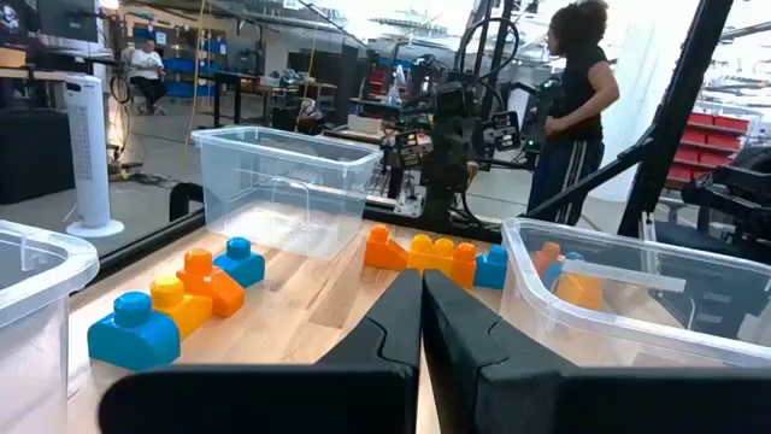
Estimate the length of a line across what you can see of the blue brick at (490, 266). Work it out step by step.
True size ~ 6.0 cm
Opposite edges: (489, 287), (492, 246)
Size in the image = sqrt((492 - 489)**2 + (287 - 246)**2) = 41 px
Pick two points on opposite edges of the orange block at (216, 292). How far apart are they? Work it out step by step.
True size ~ 7.4 cm
Opposite edges: (184, 258), (234, 312)
Size in the image = sqrt((234 - 184)**2 + (312 - 258)**2) = 74 px
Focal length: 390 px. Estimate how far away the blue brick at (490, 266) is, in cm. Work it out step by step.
Depth = focal length * true size / size in the image = 390 * 6.0 / 41 = 57.1 cm
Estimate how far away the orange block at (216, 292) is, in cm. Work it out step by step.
Depth = focal length * true size / size in the image = 390 * 7.4 / 74 = 39.0 cm
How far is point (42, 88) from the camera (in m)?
3.00
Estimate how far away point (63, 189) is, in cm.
298.0
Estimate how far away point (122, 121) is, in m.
4.09
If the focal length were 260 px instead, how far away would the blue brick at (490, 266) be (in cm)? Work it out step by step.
Depth = focal length * true size / size in the image = 260 * 6.0 / 41 = 38.0 cm
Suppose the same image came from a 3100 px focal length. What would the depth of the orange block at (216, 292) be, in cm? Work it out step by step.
Depth = focal length * true size / size in the image = 3100 * 7.4 / 74 = 310.0 cm
